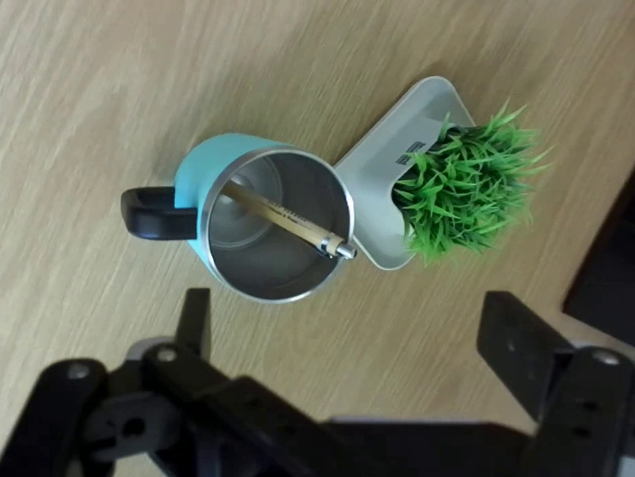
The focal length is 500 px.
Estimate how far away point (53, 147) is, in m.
0.324
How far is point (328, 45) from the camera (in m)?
0.361
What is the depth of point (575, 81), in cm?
44.1
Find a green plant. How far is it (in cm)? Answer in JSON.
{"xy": [459, 196], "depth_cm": 33.9}
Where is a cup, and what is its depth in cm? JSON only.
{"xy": [254, 255], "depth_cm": 33.0}
